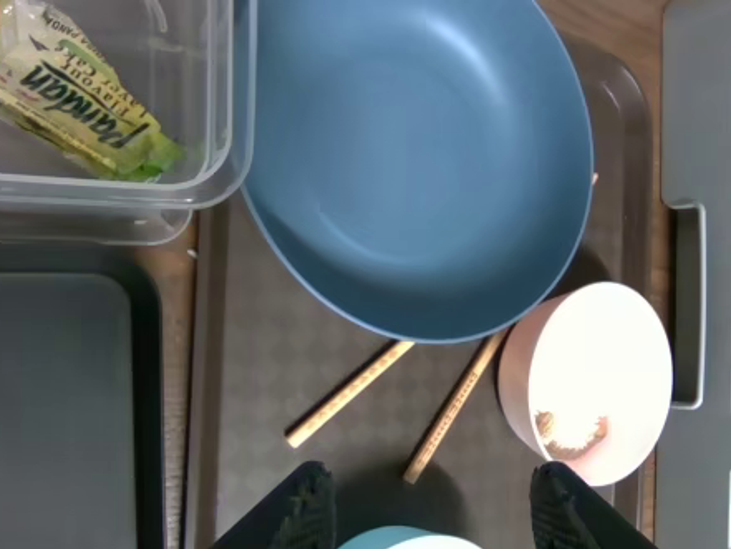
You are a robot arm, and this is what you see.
[request] Seen through the back of a slide of this image, which side holds the black tray at column 30, row 481, left or right?
[reply] Right
[request] Moving the black tray at column 30, row 481 away from the photo's centre by pushing: which side is the pusher on, left or right?
[reply] Right
